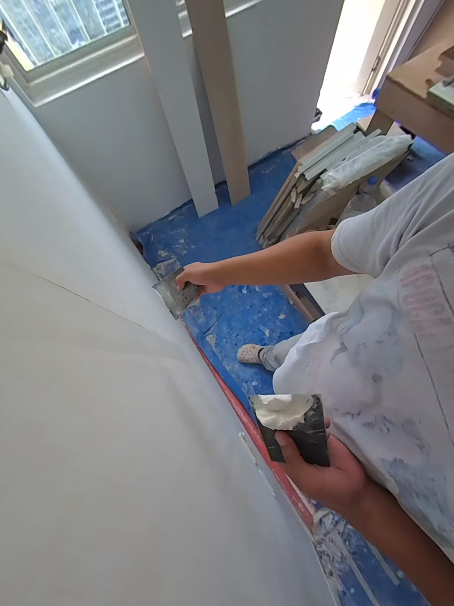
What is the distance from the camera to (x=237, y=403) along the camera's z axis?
4.498 ft

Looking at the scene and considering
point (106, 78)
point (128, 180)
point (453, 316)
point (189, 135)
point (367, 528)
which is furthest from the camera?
point (128, 180)

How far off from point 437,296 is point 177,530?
1.514 feet

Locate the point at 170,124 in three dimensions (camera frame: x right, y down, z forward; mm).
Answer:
(-324, -1030, 1307)

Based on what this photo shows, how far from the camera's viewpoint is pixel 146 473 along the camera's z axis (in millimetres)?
391

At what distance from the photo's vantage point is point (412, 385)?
23.2 cm

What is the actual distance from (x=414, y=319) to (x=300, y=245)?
0.244 metres

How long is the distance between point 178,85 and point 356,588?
2739 mm

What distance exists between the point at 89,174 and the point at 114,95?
50.2cm

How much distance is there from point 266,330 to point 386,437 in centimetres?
125.8

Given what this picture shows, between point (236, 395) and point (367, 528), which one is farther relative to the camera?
point (236, 395)

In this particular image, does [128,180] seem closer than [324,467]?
No

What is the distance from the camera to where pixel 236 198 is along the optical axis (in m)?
1.851

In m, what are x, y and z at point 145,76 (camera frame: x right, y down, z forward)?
(-0.387, -1.076, 1.073)

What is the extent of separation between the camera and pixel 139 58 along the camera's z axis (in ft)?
3.328

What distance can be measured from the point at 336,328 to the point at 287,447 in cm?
20.5

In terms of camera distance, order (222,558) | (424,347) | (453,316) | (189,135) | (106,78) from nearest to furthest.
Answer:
(453,316) → (424,347) → (222,558) → (106,78) → (189,135)

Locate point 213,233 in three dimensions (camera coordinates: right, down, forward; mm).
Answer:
(-110, -557, 1809)

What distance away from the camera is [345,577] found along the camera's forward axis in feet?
3.878

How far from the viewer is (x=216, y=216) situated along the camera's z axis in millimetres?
1828

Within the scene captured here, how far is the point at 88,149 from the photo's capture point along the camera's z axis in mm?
1340

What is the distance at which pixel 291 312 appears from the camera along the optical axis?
60.26 inches

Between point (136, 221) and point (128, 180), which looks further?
point (136, 221)
